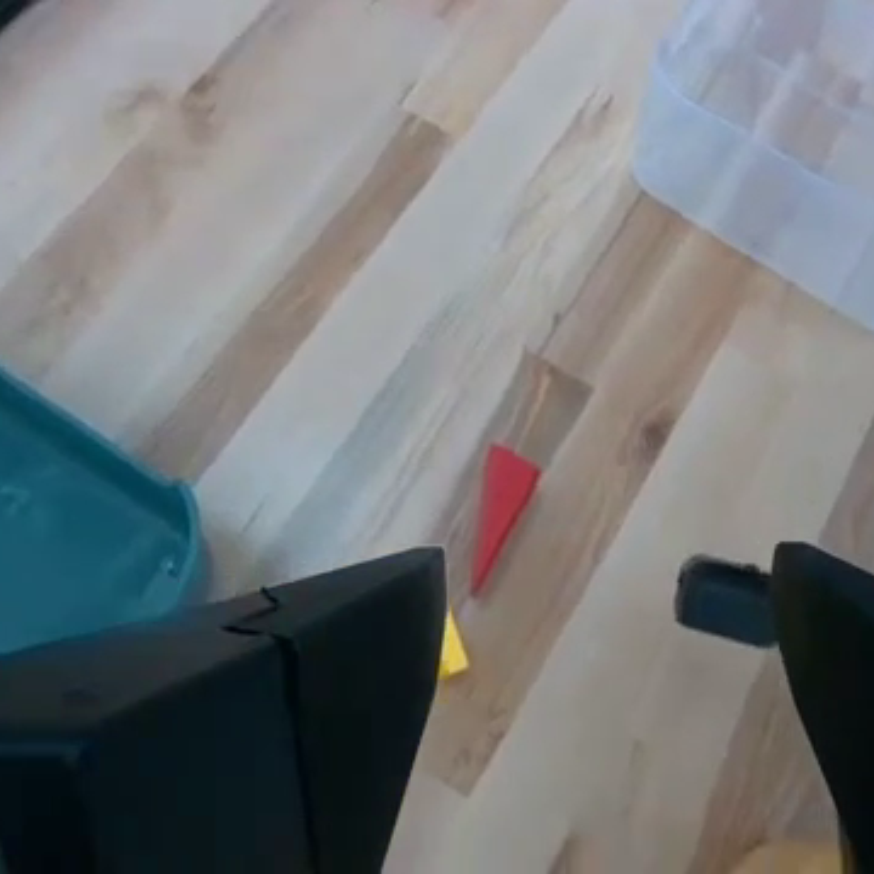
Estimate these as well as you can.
**Question:** Would moving the gripper right in the camera's view bring it closer to the yellow block at (460, 666)?
**Answer:** no

**Question:** If the photo is rotated 90 degrees clockwise, which ends up farther left: the red wedge block at (513, 474) or the yellow block at (460, 666)?
**Answer:** the yellow block

